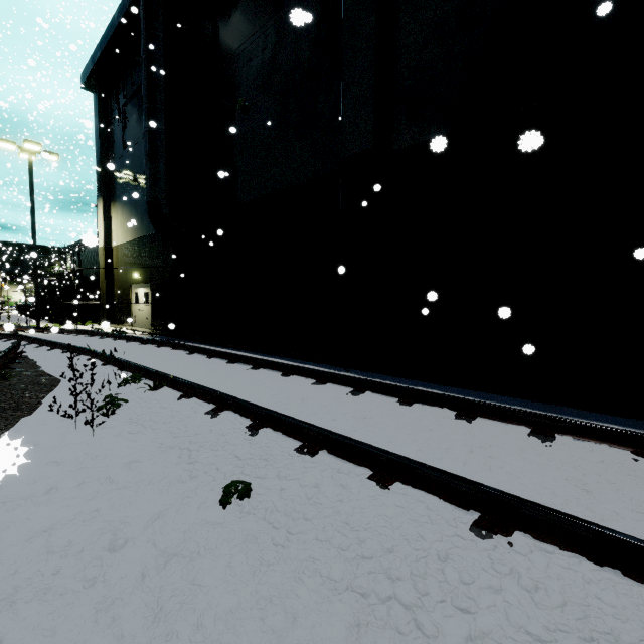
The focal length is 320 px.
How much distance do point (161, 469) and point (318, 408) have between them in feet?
7.01

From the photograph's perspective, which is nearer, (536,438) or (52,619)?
(52,619)

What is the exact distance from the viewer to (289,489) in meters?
2.63

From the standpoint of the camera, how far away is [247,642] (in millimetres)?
1525

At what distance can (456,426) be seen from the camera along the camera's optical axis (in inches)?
156

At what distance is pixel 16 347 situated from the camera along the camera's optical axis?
9.27m

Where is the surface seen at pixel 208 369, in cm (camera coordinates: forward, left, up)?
(696, 245, -103)

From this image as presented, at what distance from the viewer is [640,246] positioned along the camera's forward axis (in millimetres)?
4773

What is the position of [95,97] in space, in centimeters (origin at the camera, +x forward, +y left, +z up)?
(2012, 1418, 1406)

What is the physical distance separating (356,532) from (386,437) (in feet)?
4.92

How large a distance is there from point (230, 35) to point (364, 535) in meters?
15.4

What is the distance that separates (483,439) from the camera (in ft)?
11.7

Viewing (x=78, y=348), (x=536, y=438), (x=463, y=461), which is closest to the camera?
(x=463, y=461)

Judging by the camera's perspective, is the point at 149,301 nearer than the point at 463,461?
No

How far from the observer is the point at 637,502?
2.43 m

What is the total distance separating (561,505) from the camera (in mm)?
2365

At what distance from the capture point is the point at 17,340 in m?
10.4

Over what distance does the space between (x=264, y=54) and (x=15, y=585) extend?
12963 millimetres

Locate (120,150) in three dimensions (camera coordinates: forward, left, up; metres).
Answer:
(18.98, 11.89, 10.12)

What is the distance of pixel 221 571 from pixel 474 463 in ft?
7.63

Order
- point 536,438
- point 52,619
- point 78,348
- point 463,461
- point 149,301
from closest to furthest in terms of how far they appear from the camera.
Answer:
point 52,619, point 463,461, point 536,438, point 78,348, point 149,301

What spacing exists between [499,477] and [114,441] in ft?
13.2

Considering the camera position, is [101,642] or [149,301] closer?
[101,642]
